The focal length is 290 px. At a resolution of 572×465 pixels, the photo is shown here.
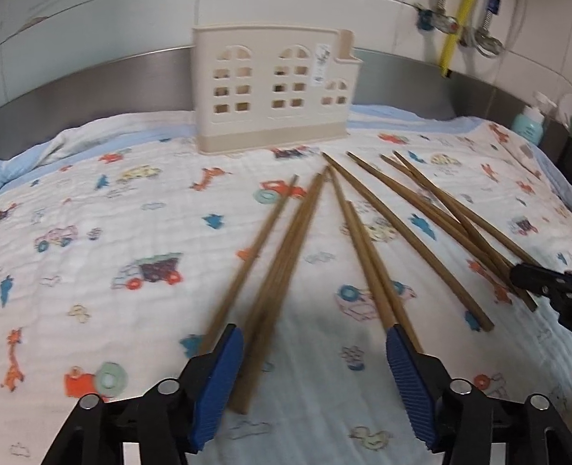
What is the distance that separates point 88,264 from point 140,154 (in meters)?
0.17

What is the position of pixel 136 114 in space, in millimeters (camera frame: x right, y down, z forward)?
(-210, -166, 341)

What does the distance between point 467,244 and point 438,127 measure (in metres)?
0.33

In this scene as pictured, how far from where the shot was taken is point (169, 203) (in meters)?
0.24

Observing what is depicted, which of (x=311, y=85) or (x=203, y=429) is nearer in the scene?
(x=203, y=429)

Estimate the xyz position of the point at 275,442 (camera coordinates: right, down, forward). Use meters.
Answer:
(-0.008, 0.099, 0.112)

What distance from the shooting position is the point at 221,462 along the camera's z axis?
102 mm

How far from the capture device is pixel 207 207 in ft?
0.78

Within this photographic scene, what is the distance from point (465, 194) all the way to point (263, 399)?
0.30m

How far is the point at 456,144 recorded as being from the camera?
40.7 centimetres

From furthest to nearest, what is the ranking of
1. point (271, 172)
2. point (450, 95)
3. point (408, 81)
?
1. point (450, 95)
2. point (408, 81)
3. point (271, 172)

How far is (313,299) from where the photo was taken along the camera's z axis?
17.7 centimetres

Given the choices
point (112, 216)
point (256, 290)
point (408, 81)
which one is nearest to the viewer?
point (256, 290)

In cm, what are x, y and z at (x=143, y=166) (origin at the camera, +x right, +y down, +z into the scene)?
(-15.8, -7.5, 28.8)

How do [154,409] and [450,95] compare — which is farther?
[450,95]

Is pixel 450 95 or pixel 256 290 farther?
pixel 450 95

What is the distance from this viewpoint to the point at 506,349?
14.5cm

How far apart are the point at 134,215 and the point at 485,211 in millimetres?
355

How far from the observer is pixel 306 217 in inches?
9.08

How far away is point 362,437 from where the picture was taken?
113 mm

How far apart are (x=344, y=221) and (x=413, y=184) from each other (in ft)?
0.38

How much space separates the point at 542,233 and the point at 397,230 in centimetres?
21.9

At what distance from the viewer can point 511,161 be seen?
1.330 feet
